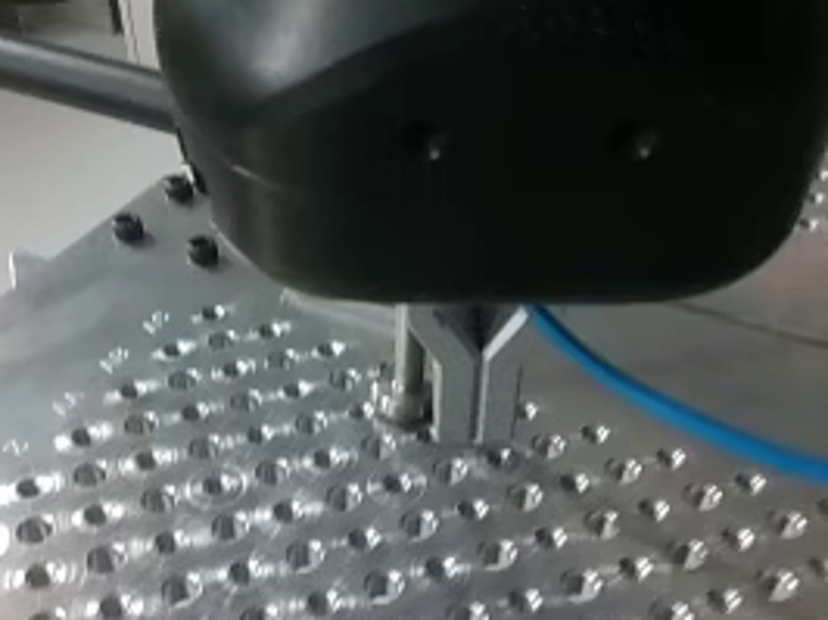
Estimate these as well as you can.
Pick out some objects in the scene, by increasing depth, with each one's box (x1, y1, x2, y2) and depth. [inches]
- black screw: [187, 237, 221, 268]; 12.1 in
- black screw: [112, 212, 146, 246]; 12.5 in
- black screw: [165, 171, 196, 206]; 13.3 in

